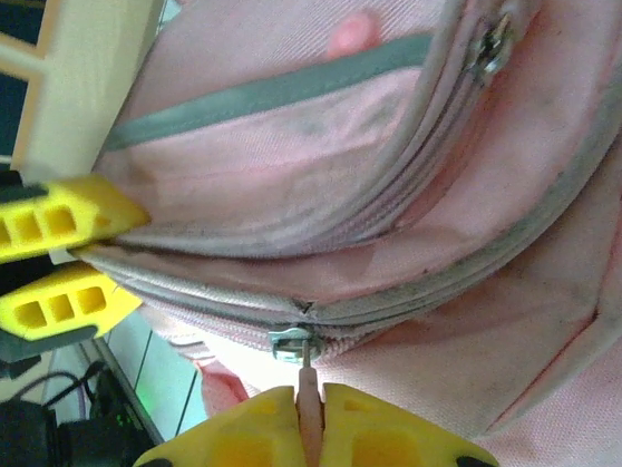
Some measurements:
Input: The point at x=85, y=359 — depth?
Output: 586 mm
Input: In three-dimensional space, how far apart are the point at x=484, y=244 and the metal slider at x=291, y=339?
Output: 50 mm
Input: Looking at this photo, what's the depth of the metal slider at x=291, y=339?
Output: 107 mm
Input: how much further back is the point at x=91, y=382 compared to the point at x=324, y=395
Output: 453 mm
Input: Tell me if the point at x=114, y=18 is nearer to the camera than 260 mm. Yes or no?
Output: no
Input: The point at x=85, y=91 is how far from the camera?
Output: 606 mm
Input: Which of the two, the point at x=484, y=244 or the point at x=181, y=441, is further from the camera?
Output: the point at x=484, y=244
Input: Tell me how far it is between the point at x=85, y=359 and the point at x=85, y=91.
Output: 369 mm
